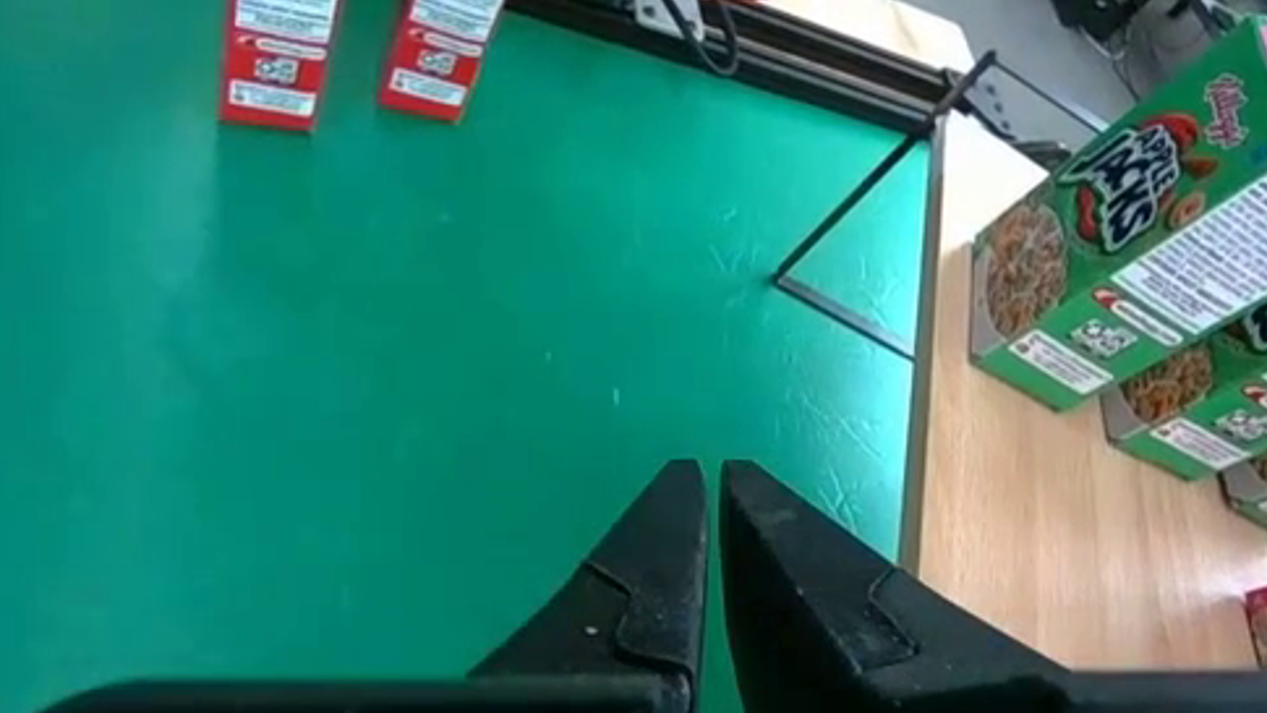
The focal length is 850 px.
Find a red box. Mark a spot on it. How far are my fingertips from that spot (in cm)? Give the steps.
Where the fingertips would meet: pixel (728, 504), depth ≈ 10.9 cm
Red box: pixel (262, 37), depth ≈ 35.5 cm
Forward = object depth - fingertip depth = 35.5 - 10.9 = 24.6 cm
Right of the fingertips ≈ -17.2 cm
Down from the fingertips ≈ -15.4 cm
Distance = √(forward² + right² + down²) = √(24.6² + (-17.2)² + (-15.4)²) = 33.7 cm
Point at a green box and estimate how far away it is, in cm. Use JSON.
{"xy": [1223, 191], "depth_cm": 23.5}
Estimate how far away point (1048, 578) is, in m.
0.272
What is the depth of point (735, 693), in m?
0.368
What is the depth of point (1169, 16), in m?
3.405
